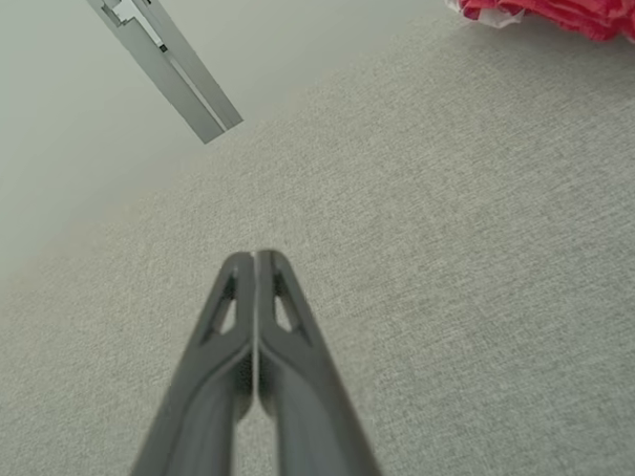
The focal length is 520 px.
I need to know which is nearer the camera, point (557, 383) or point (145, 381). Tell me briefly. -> The nearer one is point (557, 383).
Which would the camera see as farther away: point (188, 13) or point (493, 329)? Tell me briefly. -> My answer is point (188, 13).
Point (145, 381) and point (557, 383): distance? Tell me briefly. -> It comes to 20.1 centimeters.
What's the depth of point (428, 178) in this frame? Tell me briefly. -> Approximately 27.9 centimeters.
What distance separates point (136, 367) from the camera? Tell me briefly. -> That's 29.2 centimeters.
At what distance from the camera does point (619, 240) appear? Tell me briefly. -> The camera is 20.9 centimeters from point (619, 240).
